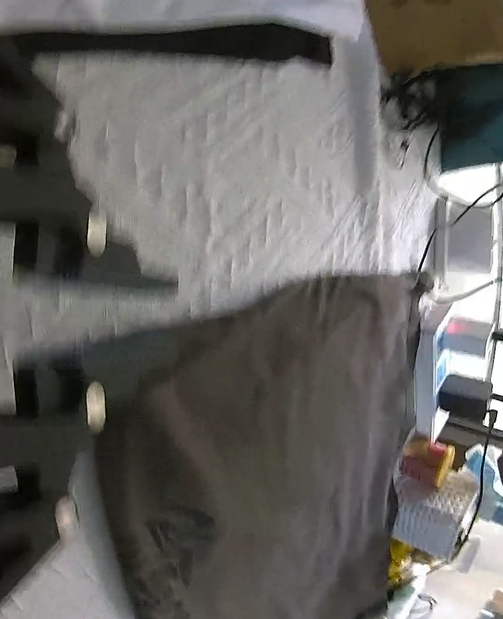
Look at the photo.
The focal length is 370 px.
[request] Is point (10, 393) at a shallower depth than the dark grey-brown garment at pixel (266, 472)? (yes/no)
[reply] yes
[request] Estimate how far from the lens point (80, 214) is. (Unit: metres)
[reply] 0.077 meters
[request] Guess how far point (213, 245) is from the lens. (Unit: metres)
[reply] 0.193 meters
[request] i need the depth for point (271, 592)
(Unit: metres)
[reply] 0.283 meters
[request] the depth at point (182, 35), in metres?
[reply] 0.146 meters
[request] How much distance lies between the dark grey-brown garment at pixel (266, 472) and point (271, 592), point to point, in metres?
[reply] 0.163 meters
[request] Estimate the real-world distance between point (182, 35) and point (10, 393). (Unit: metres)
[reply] 0.186 meters
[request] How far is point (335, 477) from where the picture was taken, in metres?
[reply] 0.311 meters
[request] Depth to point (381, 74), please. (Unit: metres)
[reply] 0.266 meters
